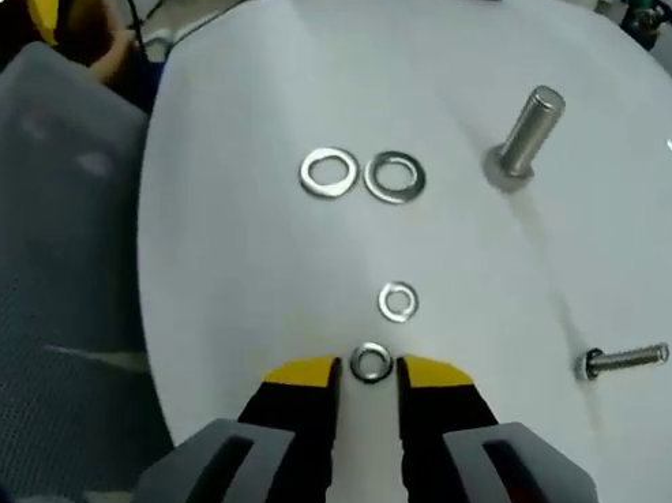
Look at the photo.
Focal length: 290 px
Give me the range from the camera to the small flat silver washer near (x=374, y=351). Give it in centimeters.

Roughly 12.8 cm.

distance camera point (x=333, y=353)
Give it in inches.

Roughly 5.1 in.

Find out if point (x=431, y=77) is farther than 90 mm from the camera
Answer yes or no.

Yes.

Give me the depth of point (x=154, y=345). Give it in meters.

Roughly 0.136 m.

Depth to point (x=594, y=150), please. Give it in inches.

Roughly 6.3 in.

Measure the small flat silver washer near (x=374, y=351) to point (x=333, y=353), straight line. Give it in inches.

Roughly 0.7 in.

